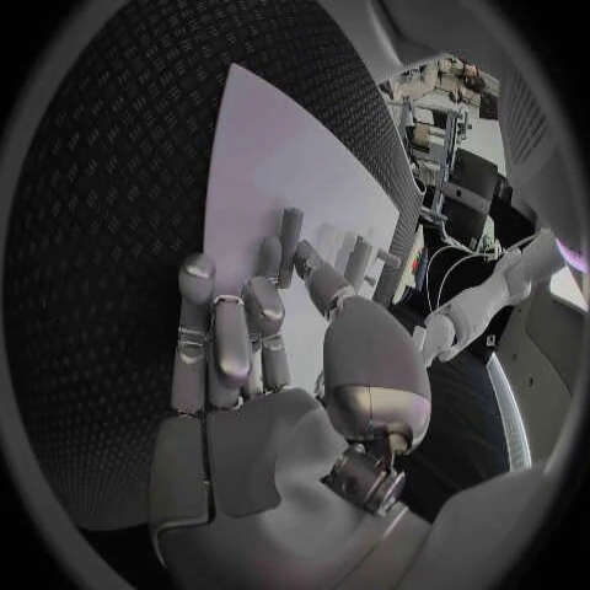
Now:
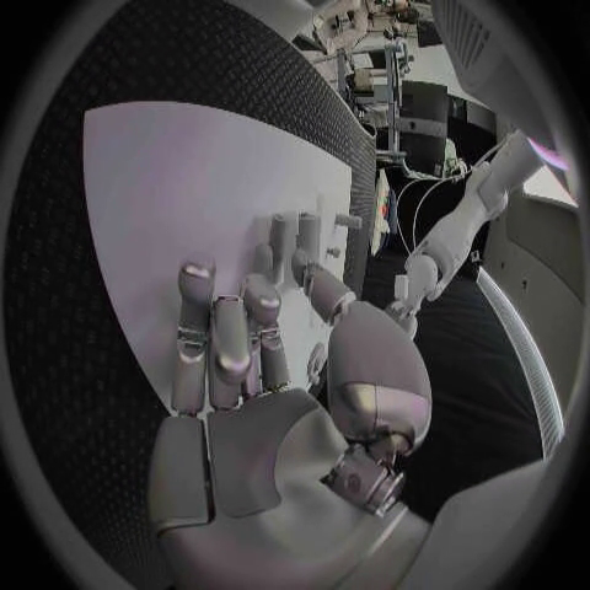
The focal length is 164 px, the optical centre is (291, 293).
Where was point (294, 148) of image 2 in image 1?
[363, 176]
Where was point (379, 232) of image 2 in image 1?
[404, 284]
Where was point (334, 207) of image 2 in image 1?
[378, 240]
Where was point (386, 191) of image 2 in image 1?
[420, 247]
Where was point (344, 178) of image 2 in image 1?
[391, 217]
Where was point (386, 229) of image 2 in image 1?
[412, 283]
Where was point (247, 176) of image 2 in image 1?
[328, 182]
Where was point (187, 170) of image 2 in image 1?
[292, 152]
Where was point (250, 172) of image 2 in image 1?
[330, 180]
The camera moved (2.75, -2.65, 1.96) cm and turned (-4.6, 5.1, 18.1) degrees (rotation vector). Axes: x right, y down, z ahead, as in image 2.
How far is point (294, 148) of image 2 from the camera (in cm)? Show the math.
Same point in image 1: (363, 176)
Lens distortion: too large to triangulate
Depth by eye ≈ 14.6 cm
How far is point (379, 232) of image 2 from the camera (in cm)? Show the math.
Same point in image 1: (404, 284)
Lens distortion: too large to triangulate
Depth by eye ≈ 132.8 cm
